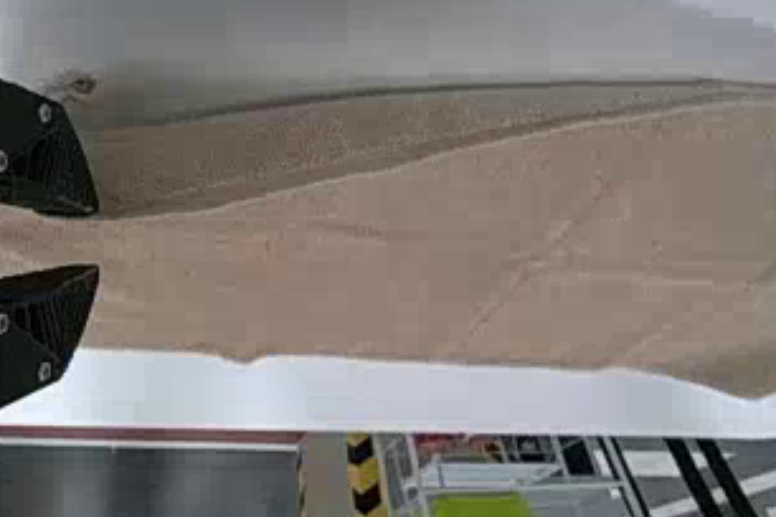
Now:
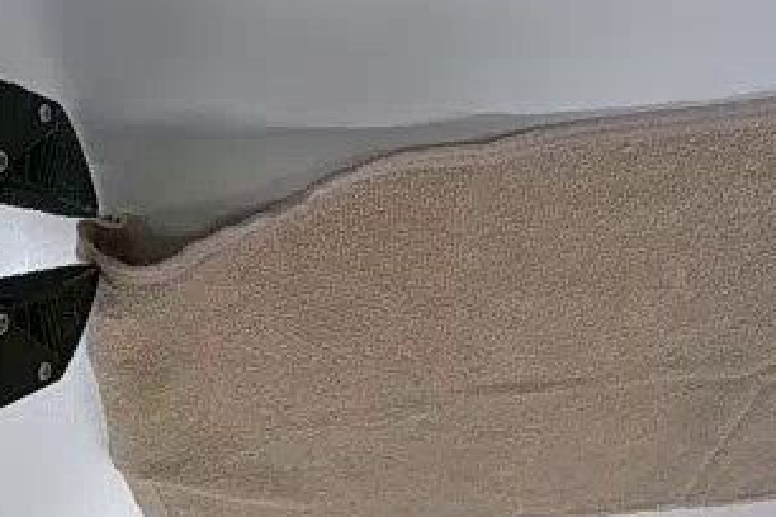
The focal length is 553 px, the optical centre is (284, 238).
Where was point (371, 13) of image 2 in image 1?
out of view
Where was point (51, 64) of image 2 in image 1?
out of view
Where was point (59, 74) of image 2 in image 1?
out of view
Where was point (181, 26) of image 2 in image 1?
out of view
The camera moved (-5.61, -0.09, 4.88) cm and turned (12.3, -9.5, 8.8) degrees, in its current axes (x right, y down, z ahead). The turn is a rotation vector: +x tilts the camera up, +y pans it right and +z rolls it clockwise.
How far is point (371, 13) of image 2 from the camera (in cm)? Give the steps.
Match in image 1: out of view, so can't triangulate
Estimated depth ≈ 17.9 cm
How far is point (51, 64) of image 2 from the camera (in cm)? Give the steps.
Match in image 1: out of view, so can't triangulate
Estimated depth ≈ 18.4 cm
